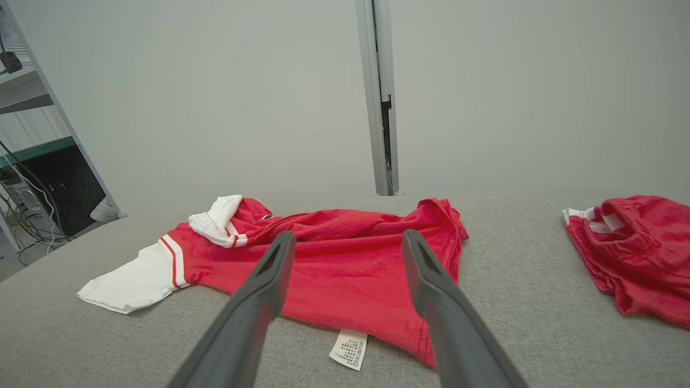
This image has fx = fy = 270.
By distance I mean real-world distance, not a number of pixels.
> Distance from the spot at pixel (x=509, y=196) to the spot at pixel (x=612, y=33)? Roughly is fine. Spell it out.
forty-five centimetres
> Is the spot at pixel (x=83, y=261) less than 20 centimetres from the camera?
no
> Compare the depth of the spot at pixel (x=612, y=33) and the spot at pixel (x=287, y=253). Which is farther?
the spot at pixel (x=612, y=33)
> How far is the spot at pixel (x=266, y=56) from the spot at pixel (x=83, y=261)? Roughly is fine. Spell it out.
fifty-five centimetres
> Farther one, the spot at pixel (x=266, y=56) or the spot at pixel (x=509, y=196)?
the spot at pixel (x=266, y=56)
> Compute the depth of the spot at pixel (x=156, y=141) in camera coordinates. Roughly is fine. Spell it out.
eighty-one centimetres
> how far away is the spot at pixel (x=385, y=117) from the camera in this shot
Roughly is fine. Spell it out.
sixty-eight centimetres
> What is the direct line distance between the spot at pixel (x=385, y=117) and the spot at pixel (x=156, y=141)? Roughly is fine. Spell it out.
seventy centimetres
